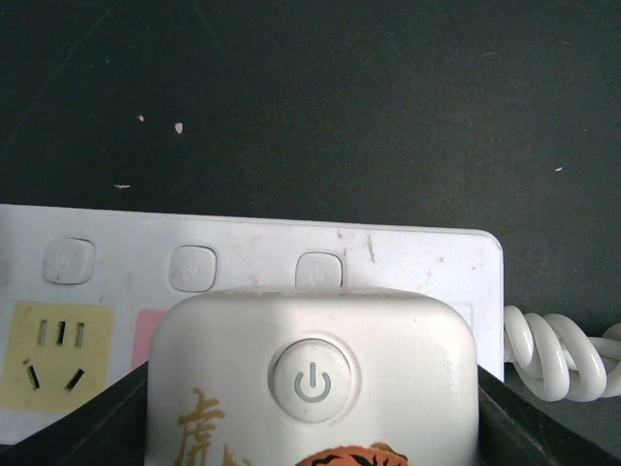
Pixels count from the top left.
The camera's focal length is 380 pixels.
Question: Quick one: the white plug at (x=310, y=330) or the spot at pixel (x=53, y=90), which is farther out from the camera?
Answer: spot at pixel (x=53, y=90)

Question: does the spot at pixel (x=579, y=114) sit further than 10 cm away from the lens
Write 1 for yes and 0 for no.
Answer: 1

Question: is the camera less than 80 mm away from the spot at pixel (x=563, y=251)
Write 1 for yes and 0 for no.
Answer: 0

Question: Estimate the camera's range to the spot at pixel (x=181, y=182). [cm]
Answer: 16.1

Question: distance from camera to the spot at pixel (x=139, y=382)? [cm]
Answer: 7.3

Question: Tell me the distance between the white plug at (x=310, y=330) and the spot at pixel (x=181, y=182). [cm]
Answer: 11.5

